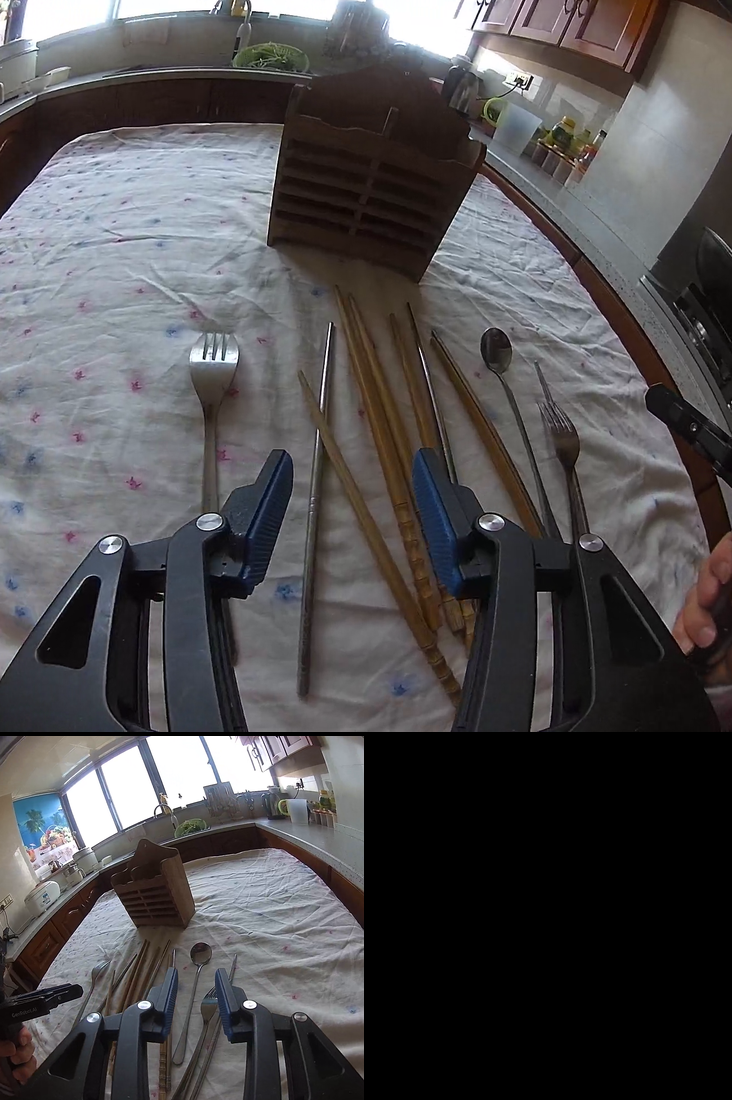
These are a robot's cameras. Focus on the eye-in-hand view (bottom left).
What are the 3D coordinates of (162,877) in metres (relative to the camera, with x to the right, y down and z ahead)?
(-0.034, -0.070, 0.290)

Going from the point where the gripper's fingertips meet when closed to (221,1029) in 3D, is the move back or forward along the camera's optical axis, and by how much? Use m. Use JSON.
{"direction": "forward", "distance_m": 0.033}

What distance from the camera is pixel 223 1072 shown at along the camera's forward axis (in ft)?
0.380

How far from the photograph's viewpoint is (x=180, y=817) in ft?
5.255

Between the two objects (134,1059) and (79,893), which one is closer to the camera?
(134,1059)

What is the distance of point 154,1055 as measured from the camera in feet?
0.508

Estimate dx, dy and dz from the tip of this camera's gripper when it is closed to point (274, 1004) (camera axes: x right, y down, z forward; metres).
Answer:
(0.093, 0.054, 0.031)

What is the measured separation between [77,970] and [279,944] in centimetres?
42.8

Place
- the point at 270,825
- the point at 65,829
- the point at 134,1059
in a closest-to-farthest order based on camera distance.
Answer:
the point at 134,1059 → the point at 270,825 → the point at 65,829

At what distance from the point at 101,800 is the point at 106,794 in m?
0.101

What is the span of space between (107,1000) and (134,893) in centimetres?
21.2

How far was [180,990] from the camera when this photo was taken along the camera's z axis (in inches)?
8.87

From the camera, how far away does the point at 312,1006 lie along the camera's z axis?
13.2 cm

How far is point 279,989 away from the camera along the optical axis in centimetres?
17.1

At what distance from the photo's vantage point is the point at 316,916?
0.765 feet

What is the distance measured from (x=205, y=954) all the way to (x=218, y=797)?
158.2cm

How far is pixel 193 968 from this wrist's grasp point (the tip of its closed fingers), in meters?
0.129

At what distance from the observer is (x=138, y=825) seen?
5.612 ft

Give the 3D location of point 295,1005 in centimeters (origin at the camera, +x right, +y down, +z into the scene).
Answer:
(12.6, 9.8, 14.4)

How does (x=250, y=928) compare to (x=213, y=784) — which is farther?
(x=213, y=784)

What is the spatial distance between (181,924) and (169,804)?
5.865 ft

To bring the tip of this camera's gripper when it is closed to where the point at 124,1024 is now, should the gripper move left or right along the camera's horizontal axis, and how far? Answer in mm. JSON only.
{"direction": "left", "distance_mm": 38}

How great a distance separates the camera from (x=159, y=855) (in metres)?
0.338

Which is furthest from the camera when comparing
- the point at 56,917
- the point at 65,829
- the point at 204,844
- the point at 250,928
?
the point at 65,829

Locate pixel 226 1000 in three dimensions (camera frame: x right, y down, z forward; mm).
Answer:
(23, 44, 83)

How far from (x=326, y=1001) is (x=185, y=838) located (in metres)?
1.302

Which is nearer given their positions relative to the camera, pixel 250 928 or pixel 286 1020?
pixel 286 1020
